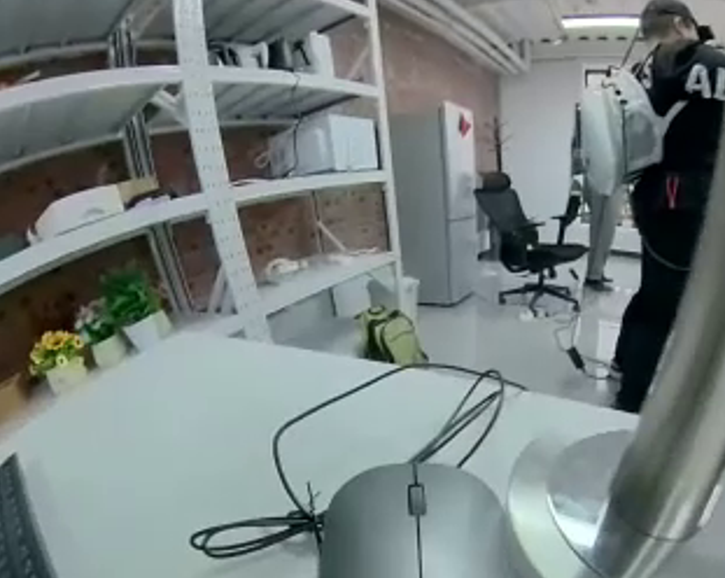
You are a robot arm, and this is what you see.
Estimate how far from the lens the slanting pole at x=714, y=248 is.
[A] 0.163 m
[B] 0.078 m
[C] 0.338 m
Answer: B
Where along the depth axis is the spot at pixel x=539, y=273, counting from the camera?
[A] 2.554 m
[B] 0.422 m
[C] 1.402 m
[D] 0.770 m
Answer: A
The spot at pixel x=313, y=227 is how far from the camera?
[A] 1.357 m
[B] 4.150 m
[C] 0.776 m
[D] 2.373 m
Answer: D
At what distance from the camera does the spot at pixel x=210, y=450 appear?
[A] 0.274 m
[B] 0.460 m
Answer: A
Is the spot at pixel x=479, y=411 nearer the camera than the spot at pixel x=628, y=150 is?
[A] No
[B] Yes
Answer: B
